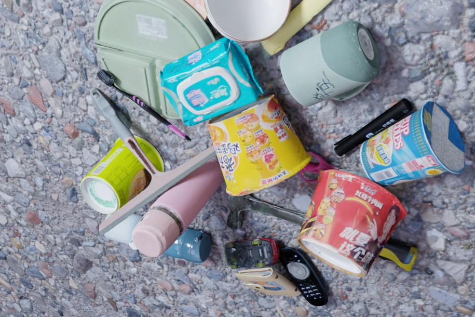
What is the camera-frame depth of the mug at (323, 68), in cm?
62.6
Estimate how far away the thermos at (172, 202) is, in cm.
77.8
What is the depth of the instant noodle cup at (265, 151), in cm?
70.1
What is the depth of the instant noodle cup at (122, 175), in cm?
85.3
